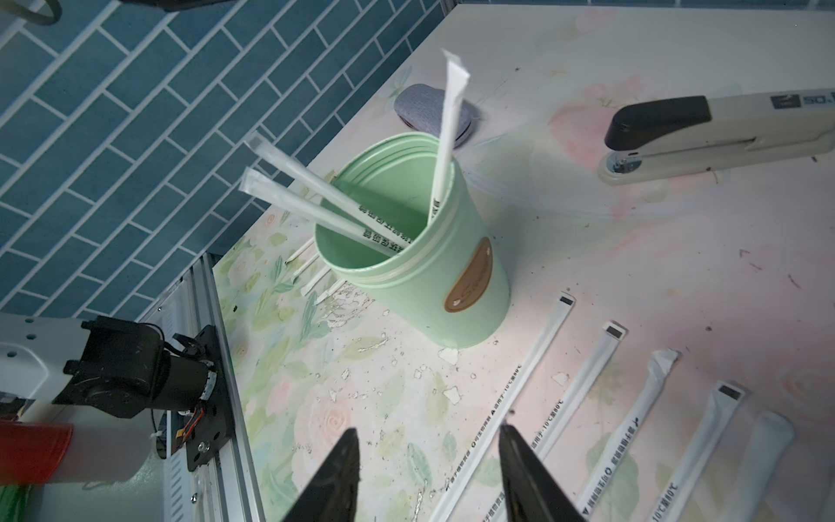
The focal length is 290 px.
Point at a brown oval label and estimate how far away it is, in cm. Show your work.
Location: (468, 290)
Endpoints: (455, 311), (492, 251)
Apparent span = √((492 - 455)² + (311 - 251)²) = 70 px
True span ≈ 5.1 cm
Distance from the camera = focal length · true span / apparent span = 290 · 5.1 / 70 = 21.1 cm
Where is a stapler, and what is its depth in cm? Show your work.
Location: (691, 135)
Endpoints: (711, 98), (722, 168)
Apparent span = √((722 - 711)² + (168 - 98)²) = 71 px
True span ≈ 5.7 cm
Distance from the camera = focal length · true span / apparent span = 290 · 5.7 / 71 = 23.3 cm
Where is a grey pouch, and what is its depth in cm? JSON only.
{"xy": [419, 104], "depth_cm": 43.6}
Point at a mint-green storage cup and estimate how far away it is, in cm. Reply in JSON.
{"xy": [442, 283], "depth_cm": 19.2}
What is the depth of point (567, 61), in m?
0.39
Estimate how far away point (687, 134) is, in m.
0.24
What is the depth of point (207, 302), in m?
0.53
